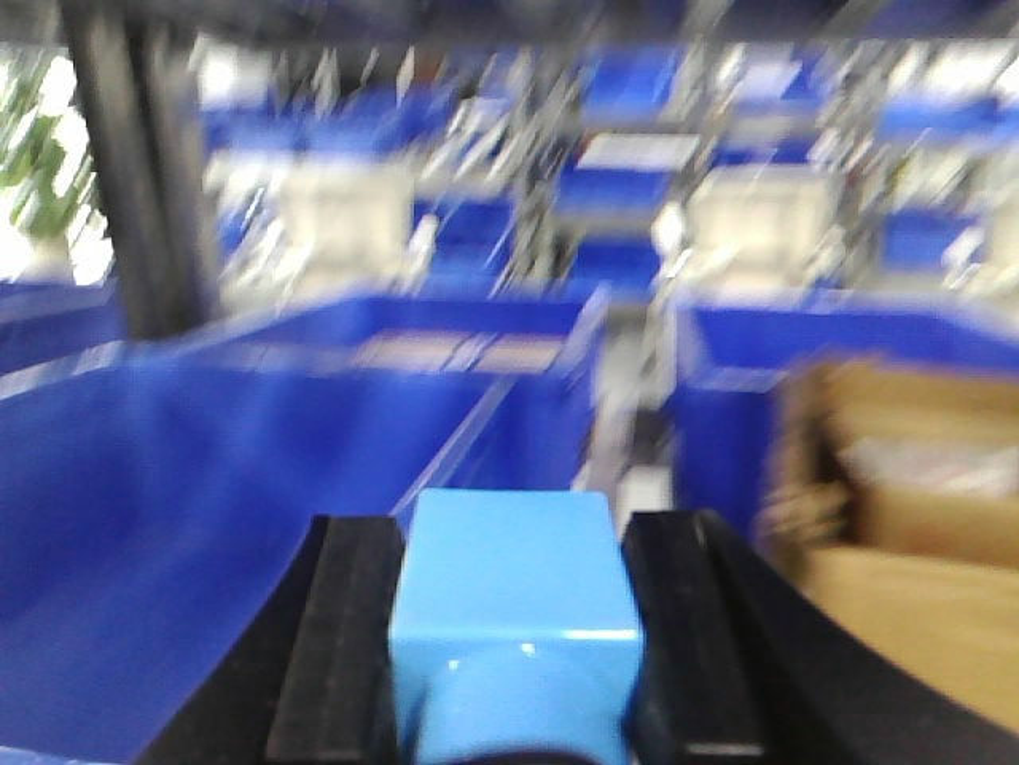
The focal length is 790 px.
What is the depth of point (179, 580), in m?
0.632
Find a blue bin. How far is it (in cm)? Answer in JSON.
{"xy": [737, 351], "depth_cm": 100.5}
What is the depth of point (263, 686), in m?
0.081
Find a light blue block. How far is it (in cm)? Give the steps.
Position in the image: (518, 636)
Opposite edges: (390, 627), (640, 627)
Span in the image = 640 - 390 = 250 px
Real span ≈ 2.9 cm
Distance = focal length · real span / span in the image = 790 · 2.9 / 250 = 9.2 cm
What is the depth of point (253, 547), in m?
0.654
